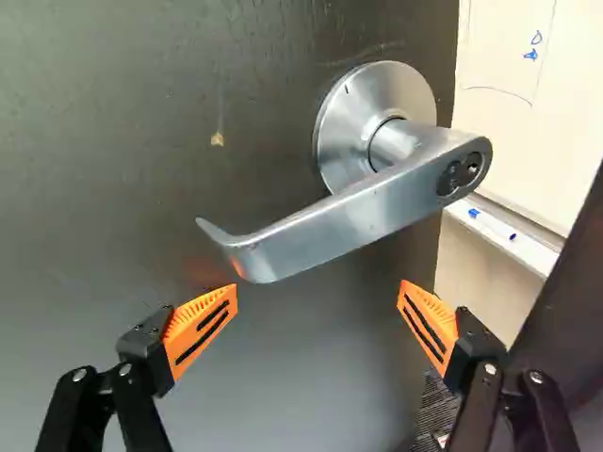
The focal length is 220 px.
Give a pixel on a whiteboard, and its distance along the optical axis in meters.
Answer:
(542,141), 0.378 meters

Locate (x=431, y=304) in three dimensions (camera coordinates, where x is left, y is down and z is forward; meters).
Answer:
(-0.080, 0.045, 0.145)

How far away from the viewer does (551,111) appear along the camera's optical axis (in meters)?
0.348

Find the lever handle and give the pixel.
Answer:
(330,227)

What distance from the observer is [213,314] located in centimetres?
15.8

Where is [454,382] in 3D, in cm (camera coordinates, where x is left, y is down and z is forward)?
(-7.6, 7.7, 11.5)

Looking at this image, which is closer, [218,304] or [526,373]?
[526,373]

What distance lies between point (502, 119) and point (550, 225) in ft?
0.736

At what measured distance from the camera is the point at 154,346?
0.358 ft

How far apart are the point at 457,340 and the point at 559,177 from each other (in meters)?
0.456

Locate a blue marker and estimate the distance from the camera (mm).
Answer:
(473,213), 545 mm

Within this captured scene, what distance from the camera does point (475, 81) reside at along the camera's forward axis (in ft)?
1.547

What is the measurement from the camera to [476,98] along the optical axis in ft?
1.584

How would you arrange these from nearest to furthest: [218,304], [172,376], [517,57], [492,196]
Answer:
[172,376]
[218,304]
[517,57]
[492,196]

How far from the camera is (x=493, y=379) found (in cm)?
9.7

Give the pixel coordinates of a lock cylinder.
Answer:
(462, 173)

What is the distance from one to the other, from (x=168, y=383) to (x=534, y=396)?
16.7 cm

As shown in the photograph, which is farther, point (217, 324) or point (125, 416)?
point (217, 324)

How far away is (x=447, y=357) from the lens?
121 millimetres

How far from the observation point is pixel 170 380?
0.114m

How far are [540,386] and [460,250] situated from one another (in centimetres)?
85.3
